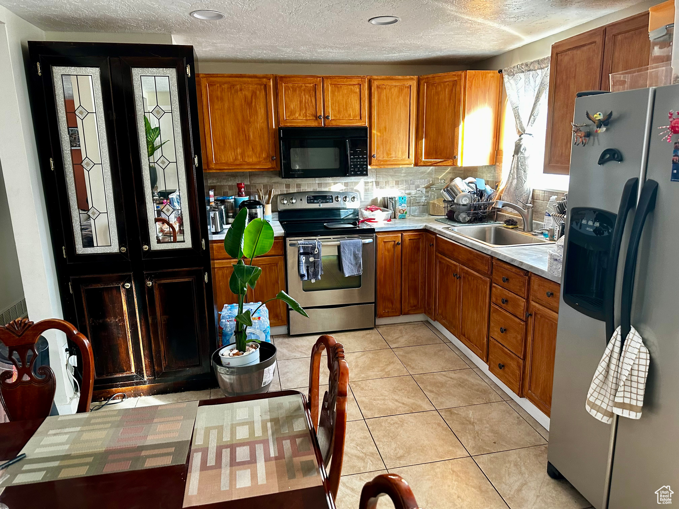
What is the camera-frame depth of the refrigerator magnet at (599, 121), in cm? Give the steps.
Edge pixels: (585, 114), (612, 114)
True span across the view ≈ 10.3 cm
Span in pixels = 612 - 585 = 27 px
Focal length ≈ 460 px
Distance = focal length × true span / span in pixels = 460 × 10.3 / 27 = 175.5 cm
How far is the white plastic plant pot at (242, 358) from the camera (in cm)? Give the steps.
Edge pixels: (218, 356), (259, 351)
True span across the view ≈ 24.9 cm
Span in pixels = √((259 - 218)² + (356 - 351)²) = 41 px
Distance = focal length × true span / span in pixels = 460 × 24.9 / 41 = 279.4 cm
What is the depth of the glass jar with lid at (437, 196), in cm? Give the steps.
Edge pixels: (437, 183), (436, 215)
True span across the view ≈ 32.7 cm
Span in pixels = √((437 - 436)² + (215 - 183)²) = 32 px
Distance = focal length × true span / span in pixels = 460 × 32.7 / 32 = 470.1 cm
